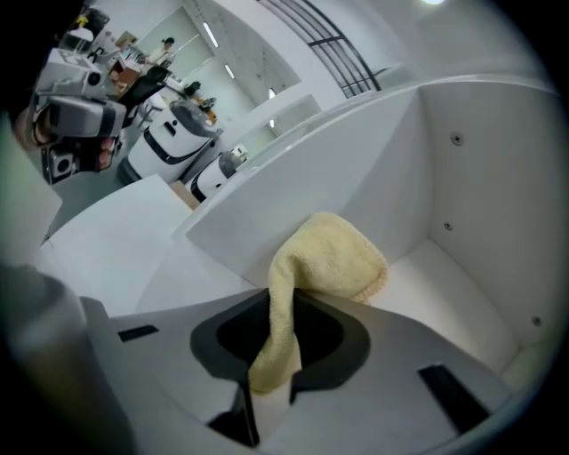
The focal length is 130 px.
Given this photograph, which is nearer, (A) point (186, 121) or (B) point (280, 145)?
(B) point (280, 145)

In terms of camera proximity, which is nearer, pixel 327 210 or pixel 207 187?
pixel 327 210

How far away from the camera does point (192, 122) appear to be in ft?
2.78

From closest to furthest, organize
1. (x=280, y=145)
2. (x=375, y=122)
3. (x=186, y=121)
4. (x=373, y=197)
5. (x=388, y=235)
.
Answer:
(x=375, y=122) < (x=373, y=197) < (x=388, y=235) < (x=280, y=145) < (x=186, y=121)

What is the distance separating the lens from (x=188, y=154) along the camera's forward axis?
1.06 m

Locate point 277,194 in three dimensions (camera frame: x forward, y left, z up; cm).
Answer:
(10.8, 0.7, 2.6)

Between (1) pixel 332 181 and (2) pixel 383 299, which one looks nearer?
(1) pixel 332 181

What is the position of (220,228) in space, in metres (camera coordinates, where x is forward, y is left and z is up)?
(0.117, 0.061, -0.003)

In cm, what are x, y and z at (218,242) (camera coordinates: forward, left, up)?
(12.4, 6.8, -1.6)

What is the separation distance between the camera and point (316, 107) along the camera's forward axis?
5.041 feet

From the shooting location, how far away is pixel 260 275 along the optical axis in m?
0.16

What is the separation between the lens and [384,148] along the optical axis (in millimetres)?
96

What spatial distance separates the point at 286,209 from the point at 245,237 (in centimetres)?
4.8

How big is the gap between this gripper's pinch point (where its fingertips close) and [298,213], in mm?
68

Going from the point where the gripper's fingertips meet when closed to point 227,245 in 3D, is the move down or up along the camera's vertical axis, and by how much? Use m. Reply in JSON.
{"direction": "up", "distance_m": 0.033}

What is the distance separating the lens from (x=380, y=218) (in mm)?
137

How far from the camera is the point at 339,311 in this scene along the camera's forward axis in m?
0.06

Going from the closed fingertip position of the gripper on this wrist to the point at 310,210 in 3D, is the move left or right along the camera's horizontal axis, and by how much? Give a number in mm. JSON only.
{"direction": "right", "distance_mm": 29}

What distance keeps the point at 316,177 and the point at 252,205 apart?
0.188 ft

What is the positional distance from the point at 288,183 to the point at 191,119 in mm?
1416

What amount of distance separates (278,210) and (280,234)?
1.02 inches

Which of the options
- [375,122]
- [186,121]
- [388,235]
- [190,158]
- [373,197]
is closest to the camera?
[375,122]

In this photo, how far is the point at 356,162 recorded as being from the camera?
3.98 inches

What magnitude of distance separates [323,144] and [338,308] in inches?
4.39

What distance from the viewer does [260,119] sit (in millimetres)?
1450

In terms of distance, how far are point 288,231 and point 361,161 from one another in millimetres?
93

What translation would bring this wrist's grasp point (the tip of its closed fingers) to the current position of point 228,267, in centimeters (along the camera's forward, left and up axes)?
(3.6, 5.9, 0.4)
